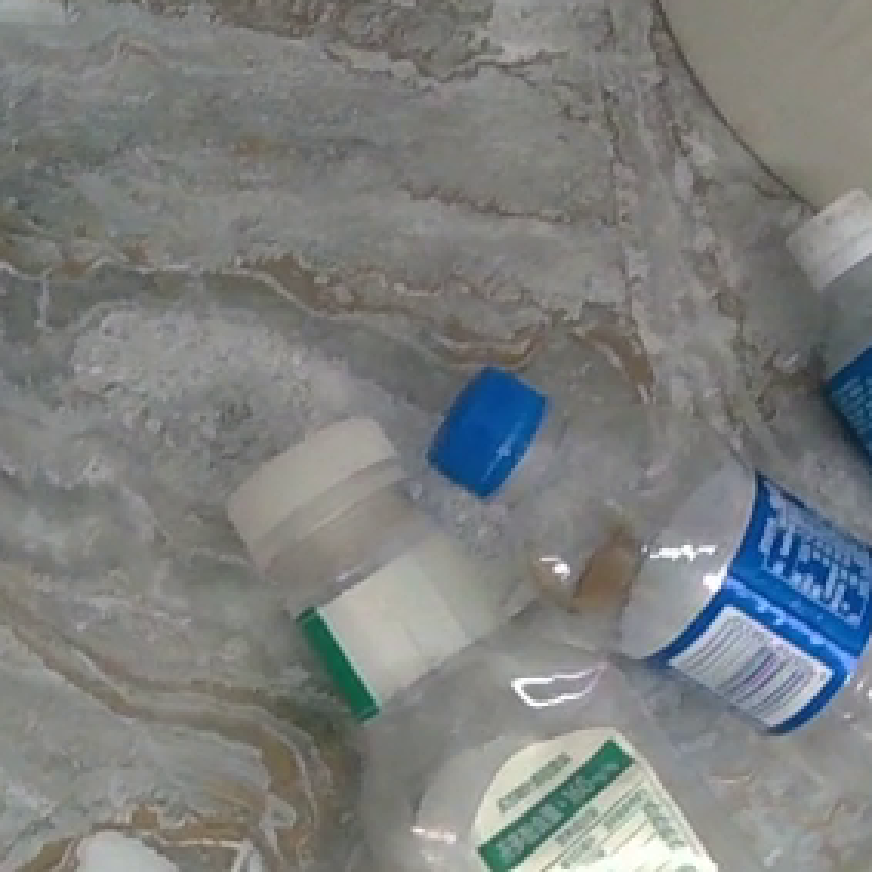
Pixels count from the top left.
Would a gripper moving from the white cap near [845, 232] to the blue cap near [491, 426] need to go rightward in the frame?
no
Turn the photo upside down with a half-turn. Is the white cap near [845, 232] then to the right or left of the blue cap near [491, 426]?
left
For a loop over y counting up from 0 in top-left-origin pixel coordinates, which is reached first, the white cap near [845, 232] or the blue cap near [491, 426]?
the white cap
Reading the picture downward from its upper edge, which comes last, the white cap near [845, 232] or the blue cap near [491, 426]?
the blue cap
